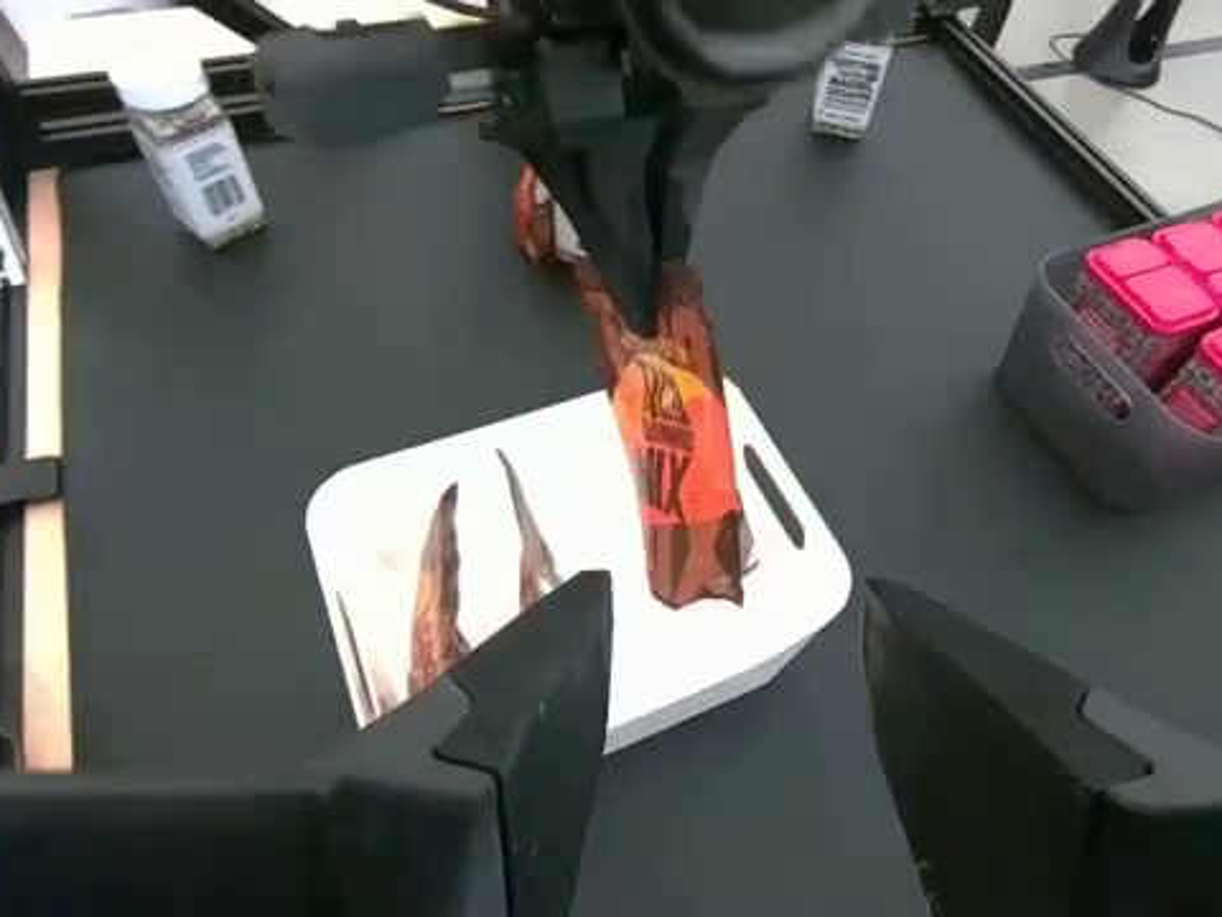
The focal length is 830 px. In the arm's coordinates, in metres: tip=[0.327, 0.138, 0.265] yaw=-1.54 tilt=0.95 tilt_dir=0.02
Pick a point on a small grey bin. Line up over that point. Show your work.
Small grey bin: pixel (1139, 457)
Spot straight below the gripper: (684, 882)
Offset right in the picture ≈ 0.238 m
Offset up in the picture ≈ 0.197 m
Picture right, in the arm's axes = (cos(yaw), sin(yaw)) = (cos(-1.54), sin(-1.54)) = (0.031, -1.000)
Picture up, in the arm's axes = (-sin(yaw), cos(yaw)) = (1.000, 0.031)
Move = offset right × picture right + offset up × picture up = 0.238 × (0.031, -1.000) + 0.197 × (1.000, 0.031) = (0.204, -0.232) m
Goal = tip + move = (0.327, 0.138) + (0.204, -0.232) = (0.531, -0.094) m
Distance to move = √(0.204² + (-0.232)²) = 0.309 m
Lined up before moving (within 0.02 m)? 0.309 ≥ 0.02, so no
